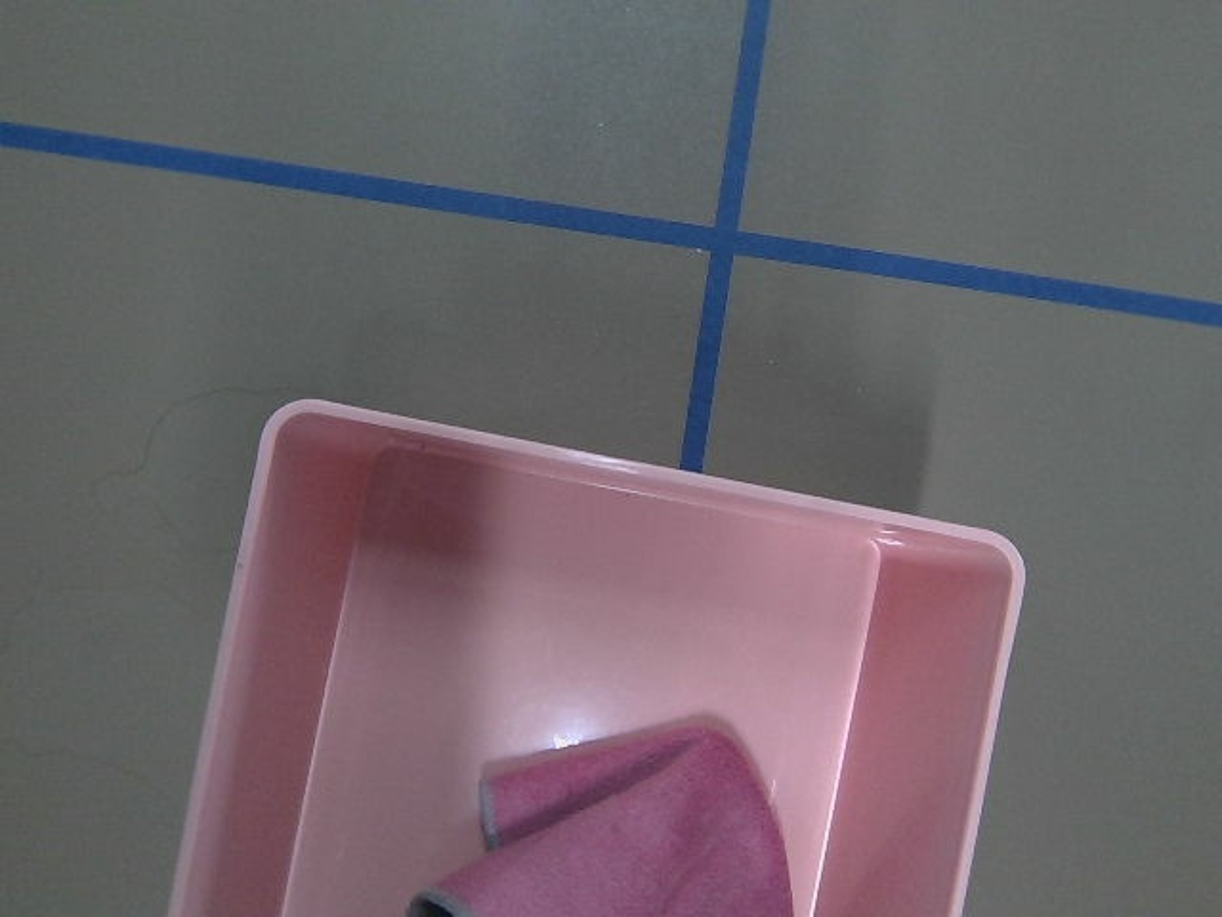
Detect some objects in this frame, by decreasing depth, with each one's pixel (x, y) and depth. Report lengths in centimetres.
1. pink plastic bin: [415, 608], 37.5 cm
2. pink cloth: [676, 822], 34.9 cm

